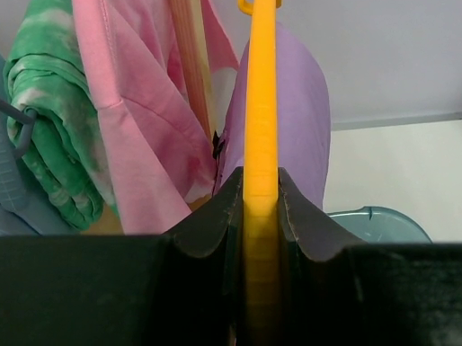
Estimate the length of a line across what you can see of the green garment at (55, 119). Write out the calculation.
True size ≈ 25.3 cm
Opposite edges: (30, 1), (78, 228)
Size in pixels = √((78 − 30)² + (228 − 1)²) = 232 px
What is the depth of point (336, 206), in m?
0.661
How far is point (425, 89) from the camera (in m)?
0.775
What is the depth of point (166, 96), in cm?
26.8
